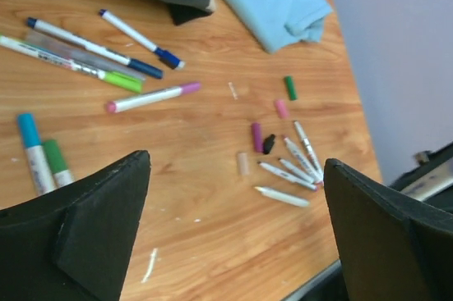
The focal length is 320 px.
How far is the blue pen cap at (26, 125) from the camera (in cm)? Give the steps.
Physical size ~ 3.0 cm
Edges: (23, 113), (33, 146)
Apparent size = sqrt((33 - 23)**2 + (146 - 113)**2) = 34 px
Distance = focal length * physical size / apparent size = 320 * 3.0 / 34 = 28.2 cm
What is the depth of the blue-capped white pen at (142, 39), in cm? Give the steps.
Physical size ~ 10.8 cm
Edges: (101, 9), (181, 68)
Apparent size = sqrt((181 - 101)**2 + (68 - 9)**2) = 99 px
Distance = focal length * physical size / apparent size = 320 * 10.8 / 99 = 34.9 cm
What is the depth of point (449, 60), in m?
0.633
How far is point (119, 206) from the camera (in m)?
0.114
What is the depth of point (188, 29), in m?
0.434
